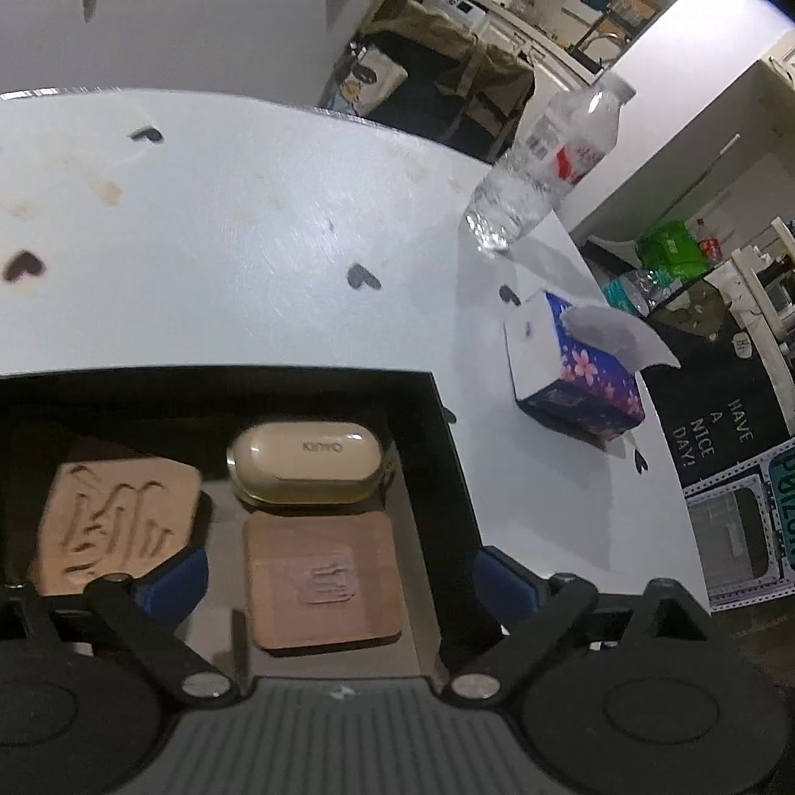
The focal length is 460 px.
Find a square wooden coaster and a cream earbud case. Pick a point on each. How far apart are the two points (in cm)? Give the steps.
Square wooden coaster: pixel (324, 581), depth: about 20.2 cm
Cream earbud case: pixel (306, 456), depth: about 19.7 cm
Difference across the image: about 5.8 cm
Depth difference = 20.2 - 19.7 = 0.5 cm
Straight-line distance = sqrt(difference across the image^2 + depth difference^2) = sqrt(5.8^2 + 0.5^2) = 5.8 cm
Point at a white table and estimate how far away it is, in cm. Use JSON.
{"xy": [232, 245], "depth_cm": 27.6}
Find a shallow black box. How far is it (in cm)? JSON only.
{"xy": [425, 449], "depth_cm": 21.0}
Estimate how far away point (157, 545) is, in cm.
17.4
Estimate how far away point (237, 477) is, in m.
0.19
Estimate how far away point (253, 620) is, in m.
0.18
